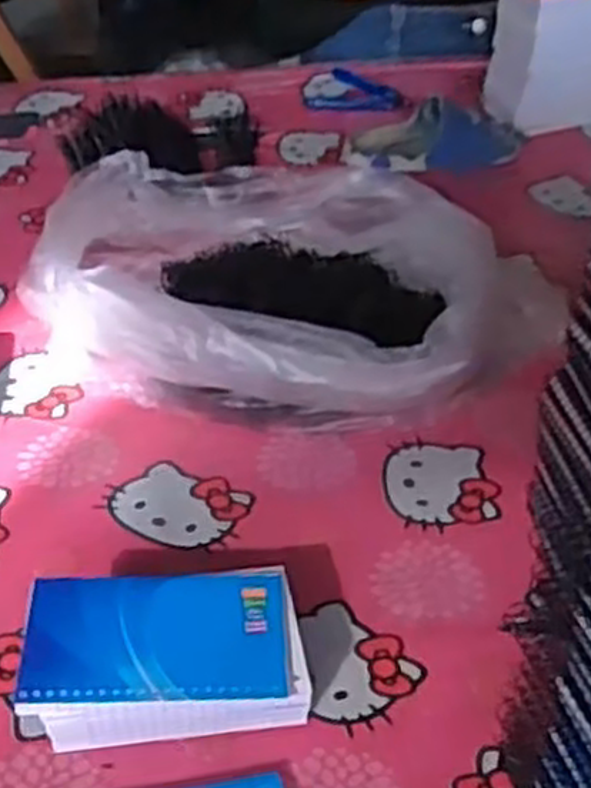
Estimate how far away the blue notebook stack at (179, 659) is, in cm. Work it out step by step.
Edges: (13, 692), (311, 677)
True size ~ 15.3 cm
Apparent size = sqrt((311 - 13)**2 + (692 - 677)**2) = 298 px
Focal length ~ 1040 px
Distance from the camera = focal length * true size / apparent size = 1040 * 15.3 / 298 = 53.4 cm
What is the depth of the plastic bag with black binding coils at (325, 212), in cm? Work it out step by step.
Edges: (19, 279), (566, 315)
True size ~ 40.6 cm
Apparent size = sqrt((566 - 19)**2 + (315 - 279)**2) = 548 px
Distance from the camera = focal length * true size / apparent size = 1040 * 40.6 / 548 = 77.1 cm
